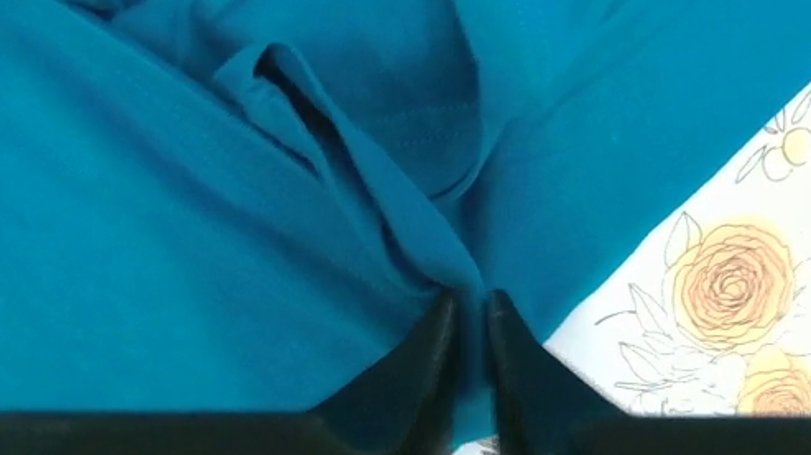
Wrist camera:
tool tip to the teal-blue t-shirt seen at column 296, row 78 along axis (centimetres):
4
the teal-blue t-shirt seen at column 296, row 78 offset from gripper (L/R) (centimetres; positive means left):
4
